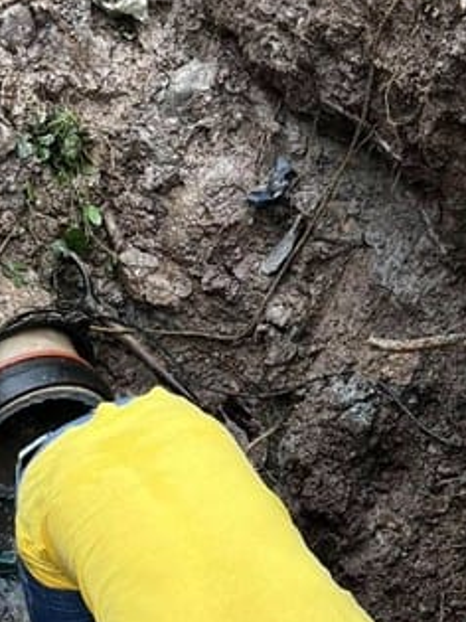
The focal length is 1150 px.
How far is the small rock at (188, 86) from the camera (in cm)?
454.7
